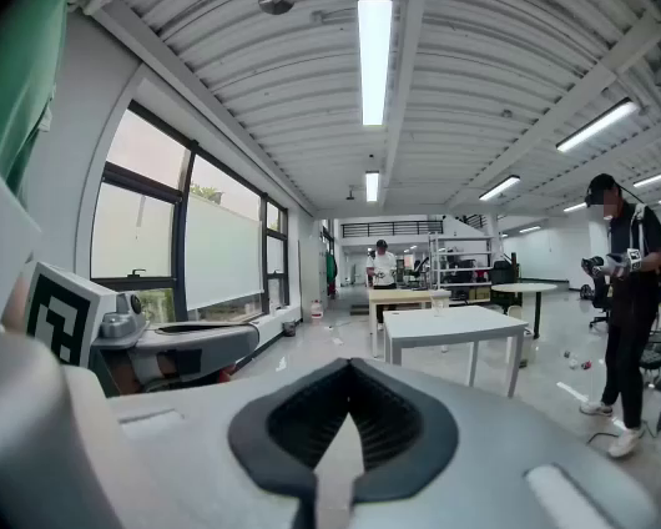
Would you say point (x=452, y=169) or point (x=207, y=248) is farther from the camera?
point (x=452, y=169)
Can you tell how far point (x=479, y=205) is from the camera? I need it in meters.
3.82
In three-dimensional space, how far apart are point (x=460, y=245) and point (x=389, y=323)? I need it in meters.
4.57
